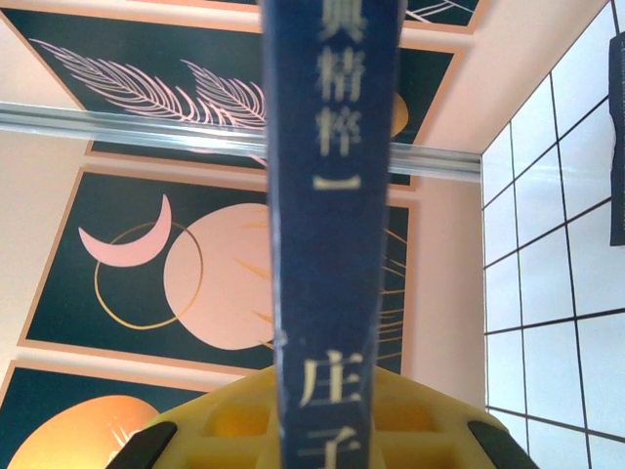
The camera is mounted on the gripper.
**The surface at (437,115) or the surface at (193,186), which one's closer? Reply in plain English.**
The surface at (437,115) is the nearer one.

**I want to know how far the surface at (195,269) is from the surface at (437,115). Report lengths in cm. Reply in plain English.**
About 47.1 centimeters apart.

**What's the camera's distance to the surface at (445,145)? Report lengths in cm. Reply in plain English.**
The surface at (445,145) sits about 67.9 centimeters away.

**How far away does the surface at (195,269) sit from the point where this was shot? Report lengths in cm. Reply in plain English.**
Around 65.9 centimeters.

